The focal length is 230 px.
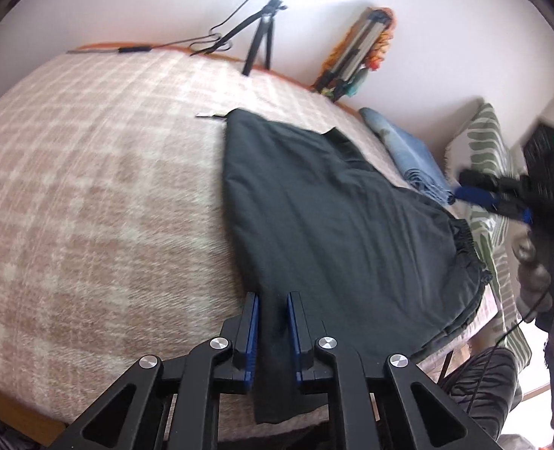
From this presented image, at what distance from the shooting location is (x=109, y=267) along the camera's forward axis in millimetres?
116

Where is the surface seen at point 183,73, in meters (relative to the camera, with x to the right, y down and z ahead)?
(-0.147, -0.243, 0.292)

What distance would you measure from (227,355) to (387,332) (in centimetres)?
15.9

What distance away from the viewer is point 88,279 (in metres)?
0.105

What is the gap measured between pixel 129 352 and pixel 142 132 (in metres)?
0.193

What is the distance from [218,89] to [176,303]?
30.8cm

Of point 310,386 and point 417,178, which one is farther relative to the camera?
point 417,178

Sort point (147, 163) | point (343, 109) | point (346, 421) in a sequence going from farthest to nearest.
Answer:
point (343, 109)
point (147, 163)
point (346, 421)

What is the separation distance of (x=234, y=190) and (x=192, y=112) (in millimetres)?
140

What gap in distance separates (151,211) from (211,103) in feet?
0.616

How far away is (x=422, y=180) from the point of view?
0.414 m

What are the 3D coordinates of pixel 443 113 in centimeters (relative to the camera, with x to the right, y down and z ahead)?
(57.6, -39.5, 58.3)

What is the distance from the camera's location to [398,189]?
31.2 centimetres

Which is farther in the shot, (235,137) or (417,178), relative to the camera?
(417,178)

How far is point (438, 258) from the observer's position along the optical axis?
27.0cm

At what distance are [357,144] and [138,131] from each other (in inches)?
13.88

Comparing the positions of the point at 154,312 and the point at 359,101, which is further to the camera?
the point at 359,101

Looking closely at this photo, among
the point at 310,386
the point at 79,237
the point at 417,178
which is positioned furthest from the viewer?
the point at 417,178

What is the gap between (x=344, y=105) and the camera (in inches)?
20.97

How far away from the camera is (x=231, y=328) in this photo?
3.35 inches

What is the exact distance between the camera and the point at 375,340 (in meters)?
0.161

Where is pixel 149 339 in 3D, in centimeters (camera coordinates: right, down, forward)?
(-7.2, 6.3, 10.5)

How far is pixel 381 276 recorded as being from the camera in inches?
7.98
